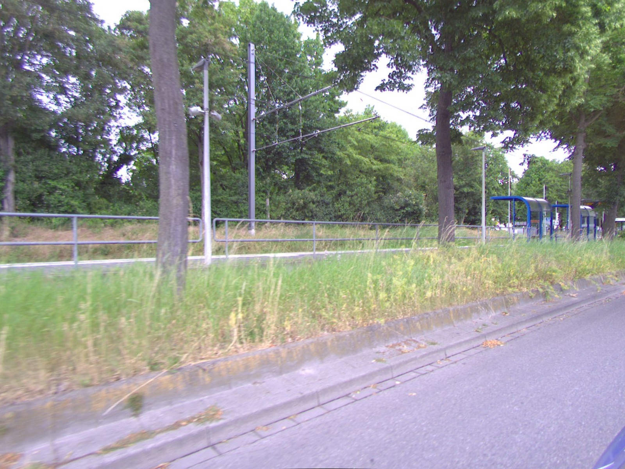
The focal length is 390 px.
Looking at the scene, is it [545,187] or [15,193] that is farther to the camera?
[545,187]

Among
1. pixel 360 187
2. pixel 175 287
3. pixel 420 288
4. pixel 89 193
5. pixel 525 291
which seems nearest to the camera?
pixel 175 287

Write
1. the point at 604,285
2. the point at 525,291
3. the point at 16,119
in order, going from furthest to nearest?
1. the point at 16,119
2. the point at 604,285
3. the point at 525,291

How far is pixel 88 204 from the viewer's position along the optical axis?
19.6 meters

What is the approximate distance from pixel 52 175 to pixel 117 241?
43.3 ft

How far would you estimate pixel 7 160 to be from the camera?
1598 centimetres

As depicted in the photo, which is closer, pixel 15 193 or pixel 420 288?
pixel 420 288

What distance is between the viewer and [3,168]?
16.0m

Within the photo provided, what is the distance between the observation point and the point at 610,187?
62.9 feet

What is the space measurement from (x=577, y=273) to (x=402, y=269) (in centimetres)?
588

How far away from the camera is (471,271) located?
22.8 feet

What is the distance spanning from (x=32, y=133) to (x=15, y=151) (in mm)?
1105

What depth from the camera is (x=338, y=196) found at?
30.0 meters

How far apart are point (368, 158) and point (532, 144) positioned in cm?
1663

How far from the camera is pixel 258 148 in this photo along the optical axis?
21677mm

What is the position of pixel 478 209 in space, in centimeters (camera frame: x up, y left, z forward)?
(244, -1697, 3888)

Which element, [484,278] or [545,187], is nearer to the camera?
[484,278]

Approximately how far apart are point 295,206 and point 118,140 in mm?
12917

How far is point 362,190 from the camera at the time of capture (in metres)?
28.6

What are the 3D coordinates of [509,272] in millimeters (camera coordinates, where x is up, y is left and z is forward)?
(-692, -3710, 7117)

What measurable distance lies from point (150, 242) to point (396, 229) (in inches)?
743

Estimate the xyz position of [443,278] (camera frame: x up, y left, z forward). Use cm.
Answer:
(-68, -214, 624)

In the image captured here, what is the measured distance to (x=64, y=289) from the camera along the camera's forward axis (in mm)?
4065
